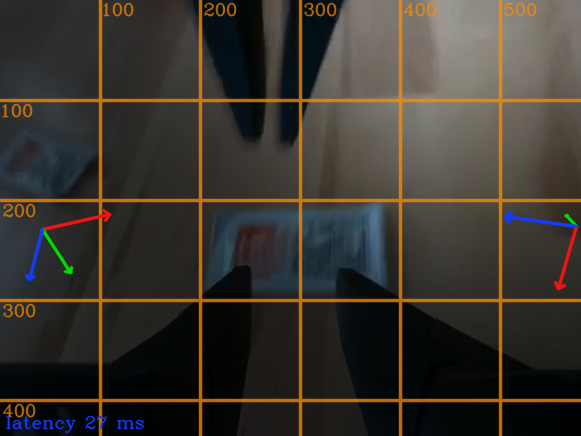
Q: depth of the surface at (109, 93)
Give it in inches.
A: 8.3 in
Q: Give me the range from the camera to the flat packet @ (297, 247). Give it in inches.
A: 5.6 in
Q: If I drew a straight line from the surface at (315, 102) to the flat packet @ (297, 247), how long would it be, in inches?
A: 2.9 in
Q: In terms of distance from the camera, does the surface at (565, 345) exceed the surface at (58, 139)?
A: Nope
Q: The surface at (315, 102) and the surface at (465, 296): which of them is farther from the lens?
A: The surface at (315, 102)
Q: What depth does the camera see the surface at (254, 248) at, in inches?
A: 5.7 in
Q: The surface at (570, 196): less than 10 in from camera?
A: Yep
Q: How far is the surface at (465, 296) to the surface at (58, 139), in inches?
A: 8.0 in
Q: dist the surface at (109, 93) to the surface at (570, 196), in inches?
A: 8.6 in
